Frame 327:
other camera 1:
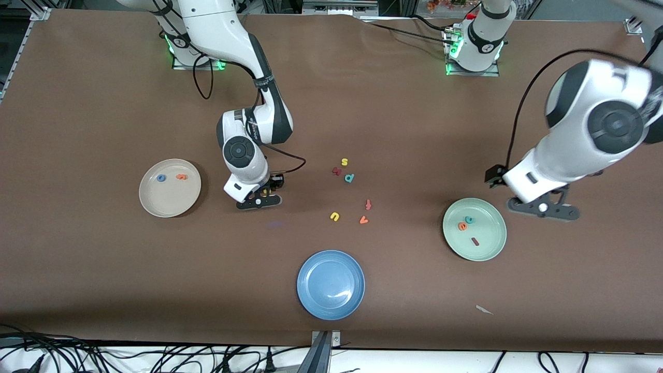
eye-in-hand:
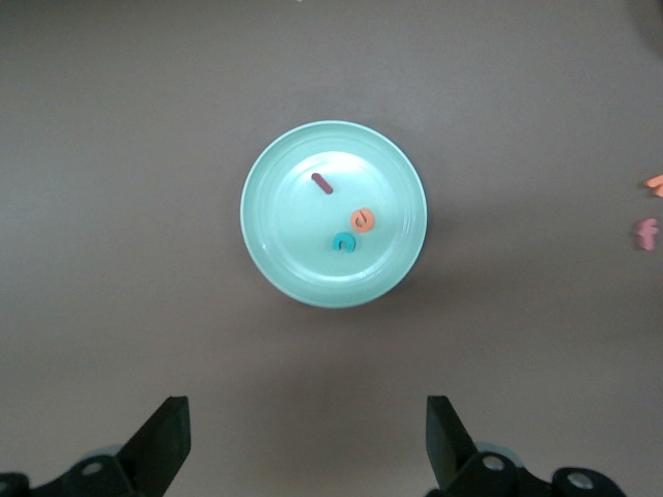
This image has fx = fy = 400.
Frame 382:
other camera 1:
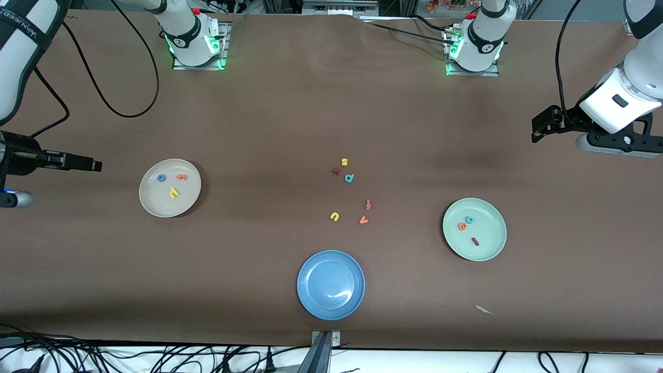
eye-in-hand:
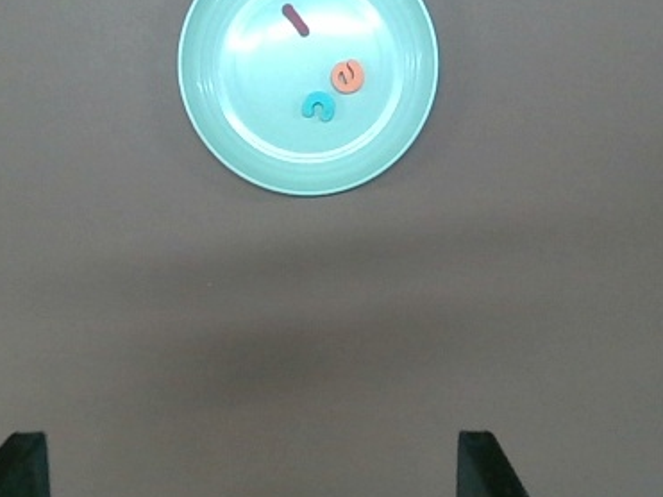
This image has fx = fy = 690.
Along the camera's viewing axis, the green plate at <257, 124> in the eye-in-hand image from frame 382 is 53.8 cm out.
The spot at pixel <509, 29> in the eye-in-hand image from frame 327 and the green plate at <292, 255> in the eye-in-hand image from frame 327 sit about 32.1 cm from each other.
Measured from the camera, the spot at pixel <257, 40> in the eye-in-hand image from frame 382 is 52.5 cm away.
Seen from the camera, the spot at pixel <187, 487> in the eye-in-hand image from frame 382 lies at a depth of 60.5 cm.
